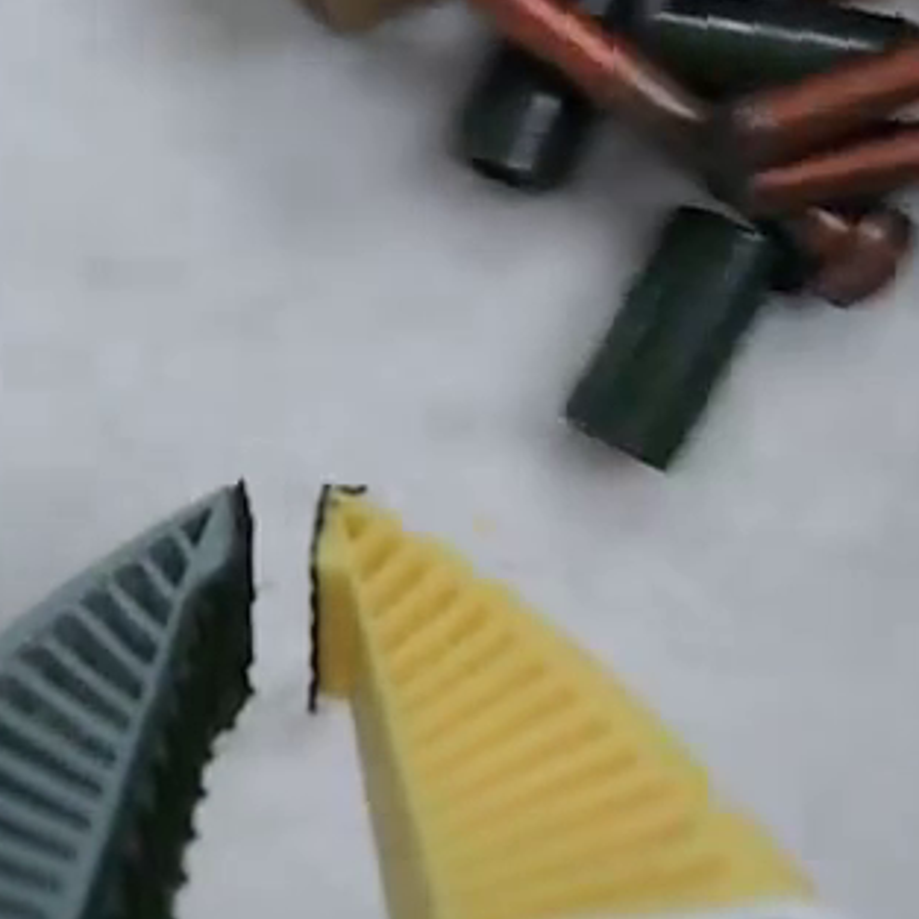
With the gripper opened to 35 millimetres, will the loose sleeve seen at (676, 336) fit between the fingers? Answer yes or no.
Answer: Yes.
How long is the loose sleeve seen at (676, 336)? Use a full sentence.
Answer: Tip to tip, the loose sleeve seen at (676, 336) measures about 41 millimetres.
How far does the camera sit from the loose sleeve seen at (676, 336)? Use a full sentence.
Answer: The distance from the camera to the loose sleeve seen at (676, 336) is 208 millimetres.
